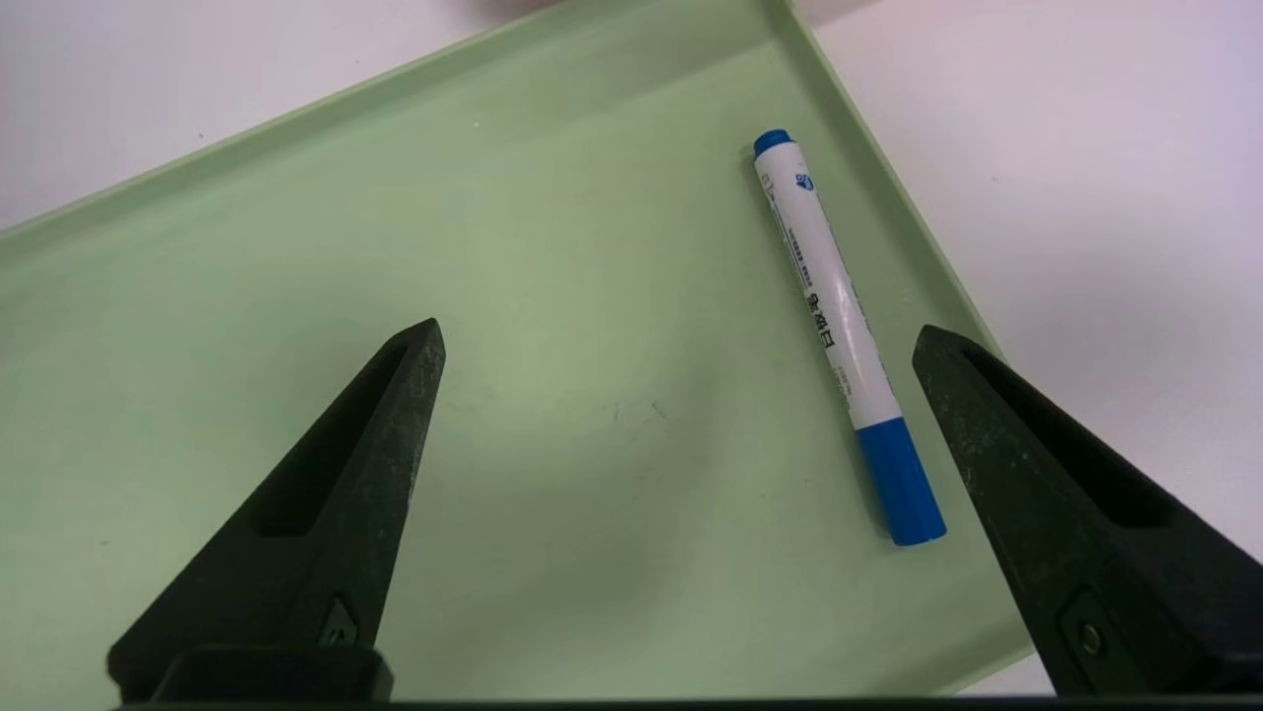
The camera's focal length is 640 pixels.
Q: is the blue cap located at (902, 482) thinner than 3 cm across
Return a boolean.
A: true
Q: Okay, and how long is the blue cap located at (902, 482)? No need to be exact. Reply in plain English.
A: I'd say 4 cm.
Q: Guess how far the pale green tray located at (297, 247) is from the lens. No need to be exact. Reply in plain English.
A: Close to 23 cm.
